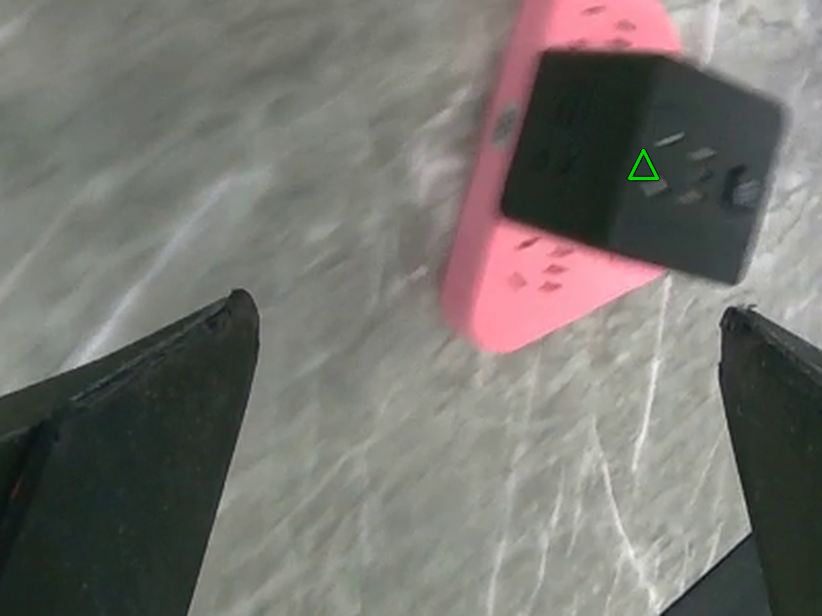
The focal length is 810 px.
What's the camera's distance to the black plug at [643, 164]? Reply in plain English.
I'd estimate 21.8 cm.
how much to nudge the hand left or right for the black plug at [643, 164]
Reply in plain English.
I'd say 3.9 cm to the right.
